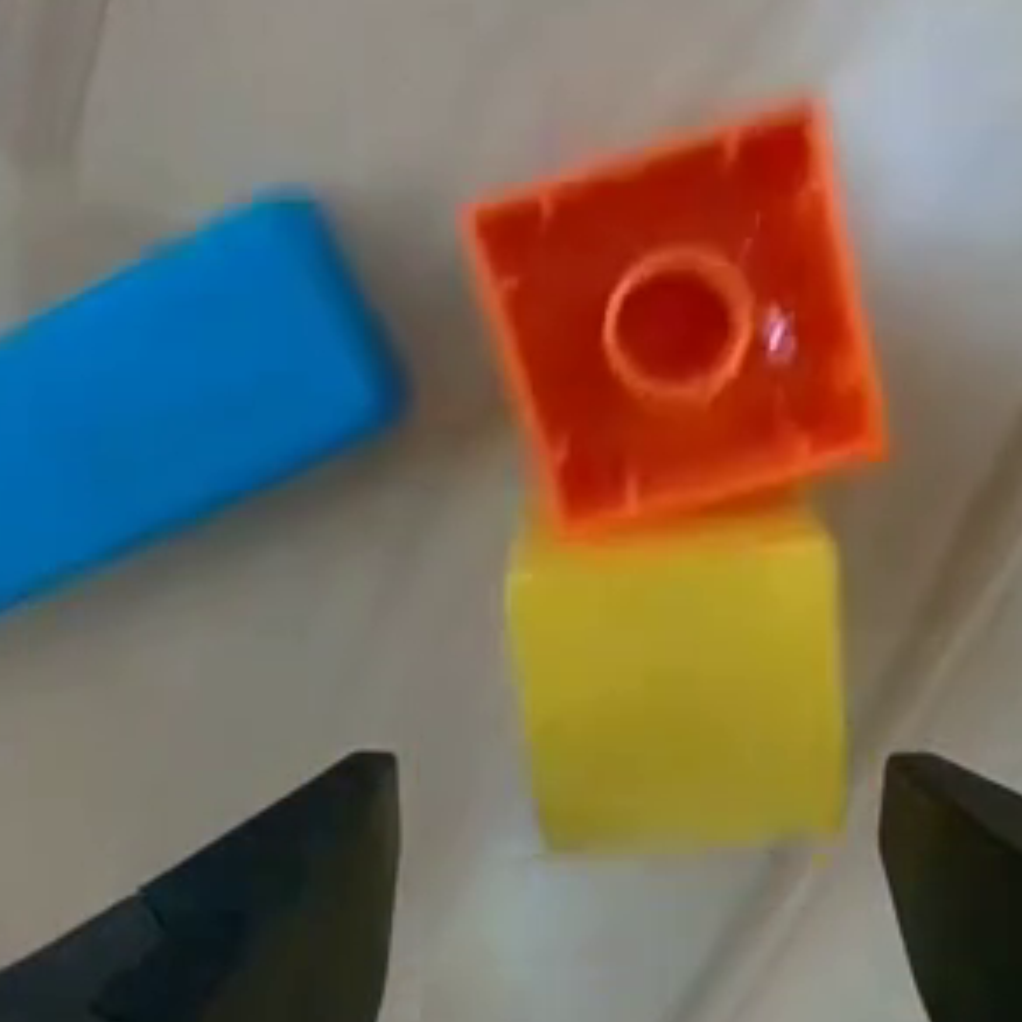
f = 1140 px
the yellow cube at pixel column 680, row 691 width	2.9 cm
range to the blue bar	11.4 cm
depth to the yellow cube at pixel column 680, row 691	10.4 cm
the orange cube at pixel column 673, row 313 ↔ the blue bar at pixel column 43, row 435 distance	6.4 cm
